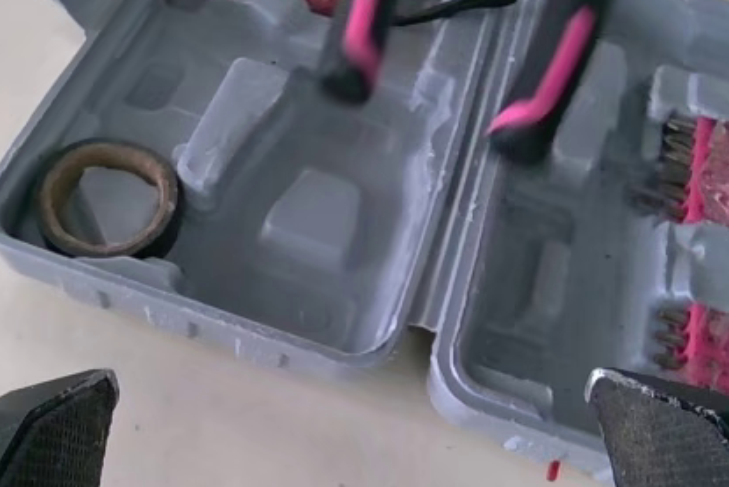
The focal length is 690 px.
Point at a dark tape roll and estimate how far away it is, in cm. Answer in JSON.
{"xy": [57, 181], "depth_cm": 19.9}
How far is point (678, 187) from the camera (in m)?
0.223
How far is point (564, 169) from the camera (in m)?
0.220
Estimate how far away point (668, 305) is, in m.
0.202
